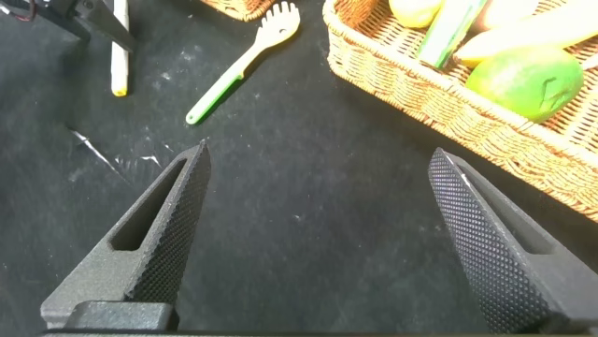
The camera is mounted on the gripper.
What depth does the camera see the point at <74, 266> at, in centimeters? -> 30.2 centimeters
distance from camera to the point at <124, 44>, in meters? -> 0.368 meters
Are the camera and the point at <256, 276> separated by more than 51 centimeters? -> No
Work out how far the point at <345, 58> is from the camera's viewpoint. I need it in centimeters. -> 29.2 centimeters
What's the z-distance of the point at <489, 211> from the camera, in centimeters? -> 8.5 centimeters
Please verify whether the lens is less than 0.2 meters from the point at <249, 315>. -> No
